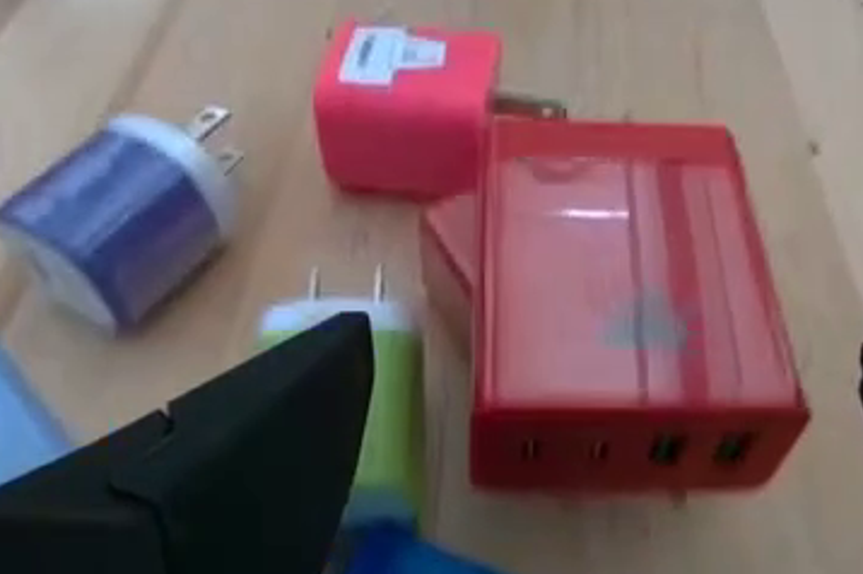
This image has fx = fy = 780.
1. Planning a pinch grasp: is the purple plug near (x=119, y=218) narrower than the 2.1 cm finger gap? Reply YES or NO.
NO.
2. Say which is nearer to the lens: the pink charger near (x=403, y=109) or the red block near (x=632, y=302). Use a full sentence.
Checking the pink charger near (x=403, y=109) against the red block near (x=632, y=302), the one with less depth is the red block.
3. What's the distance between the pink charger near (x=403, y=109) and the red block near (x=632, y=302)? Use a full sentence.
The pink charger near (x=403, y=109) and the red block near (x=632, y=302) sit about 8 cm from each other.
